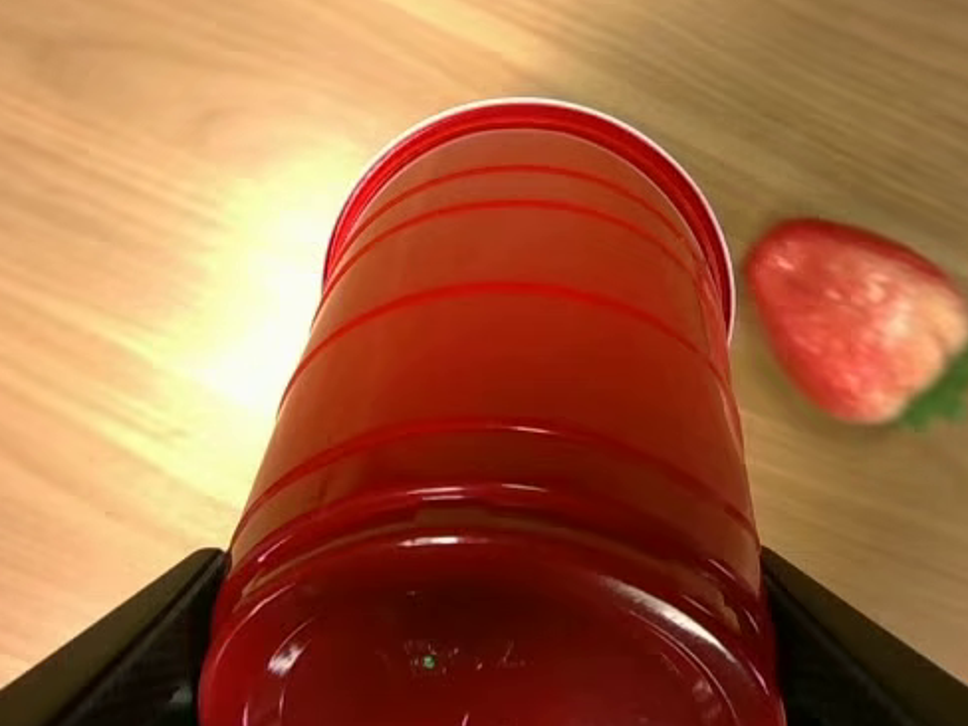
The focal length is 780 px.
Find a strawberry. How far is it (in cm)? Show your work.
Position in the image: (857, 320)
Edge pixels: (822, 410), (893, 242)
Size in the image = √((893 − 822)² + (410 − 242)²) = 182 px
True size ≈ 6.0 cm
Distance = focal length × true size / size in the image = 780 × 6.0 / 182 = 25.7 cm
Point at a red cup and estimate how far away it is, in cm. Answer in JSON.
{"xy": [510, 494], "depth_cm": 7.1}
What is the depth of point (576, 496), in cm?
7.2
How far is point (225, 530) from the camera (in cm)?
32.0
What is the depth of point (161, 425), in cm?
31.0
